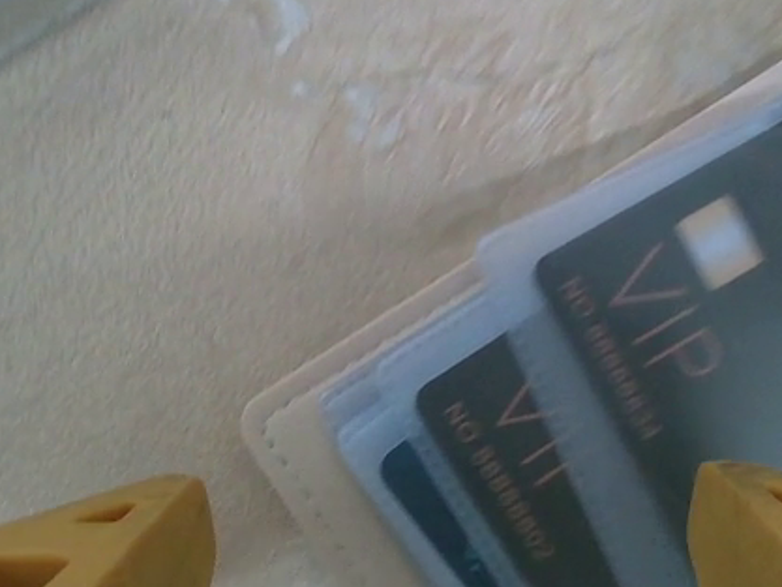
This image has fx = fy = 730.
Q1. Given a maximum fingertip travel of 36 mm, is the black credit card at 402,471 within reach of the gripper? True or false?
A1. true

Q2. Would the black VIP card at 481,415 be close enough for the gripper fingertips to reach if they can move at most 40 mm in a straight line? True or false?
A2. true

